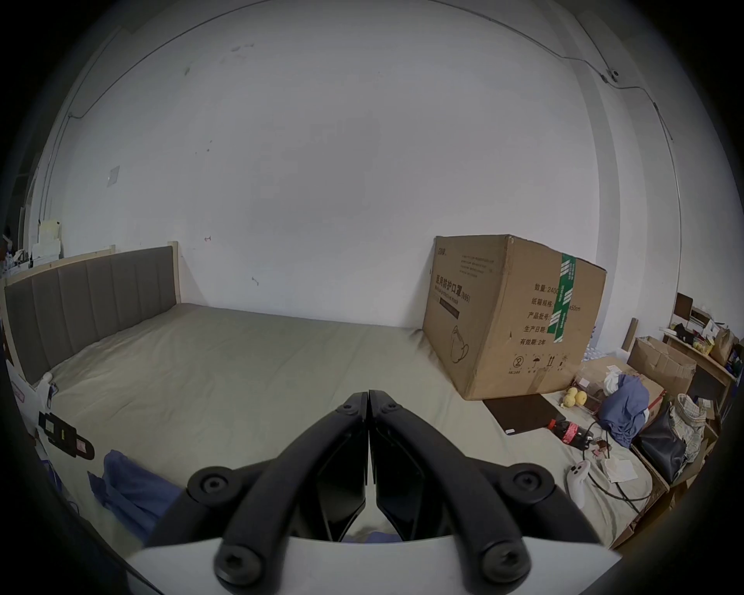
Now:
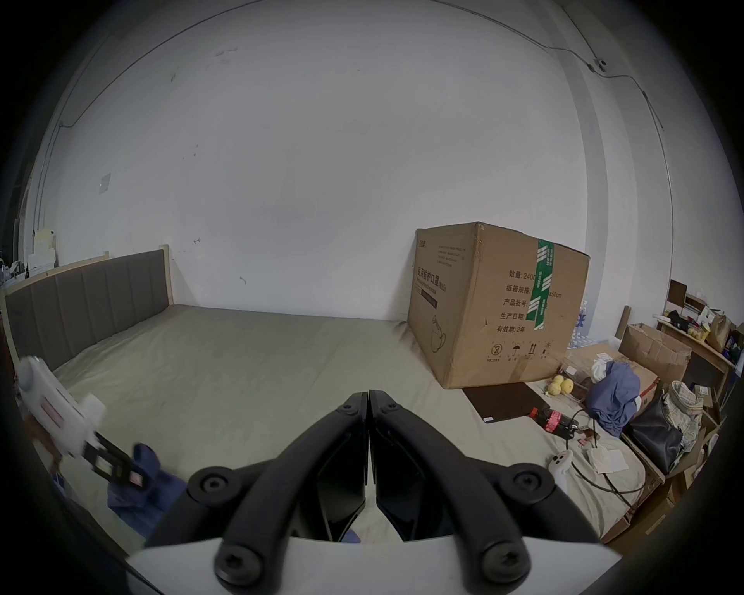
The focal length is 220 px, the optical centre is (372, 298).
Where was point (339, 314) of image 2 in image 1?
[353, 320]
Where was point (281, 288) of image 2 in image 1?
[295, 290]
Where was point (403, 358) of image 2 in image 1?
[422, 368]
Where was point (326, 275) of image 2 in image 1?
[342, 279]
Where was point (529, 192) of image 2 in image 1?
[545, 203]
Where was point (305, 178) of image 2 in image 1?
[323, 179]
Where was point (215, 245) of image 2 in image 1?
[227, 244]
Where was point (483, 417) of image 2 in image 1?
[504, 429]
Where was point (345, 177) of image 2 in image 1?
[365, 181]
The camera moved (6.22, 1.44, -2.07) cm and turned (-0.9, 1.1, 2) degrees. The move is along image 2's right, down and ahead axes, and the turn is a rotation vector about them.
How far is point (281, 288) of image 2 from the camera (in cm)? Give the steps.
Same point in image 1: (295, 290)
Lens distortion: small
Without the rotation = (295, 290) rotated by (0.9, -1.1, -2) degrees = (290, 289)
Parallax in x = 290 − 281 = 9 px, too small to triangulate
Depth by eye ≈ 112.6 cm
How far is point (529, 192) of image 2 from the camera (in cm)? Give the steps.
Same point in image 1: (545, 203)
Lens distortion: too large to triangulate
Depth by eye ≈ 104.5 cm
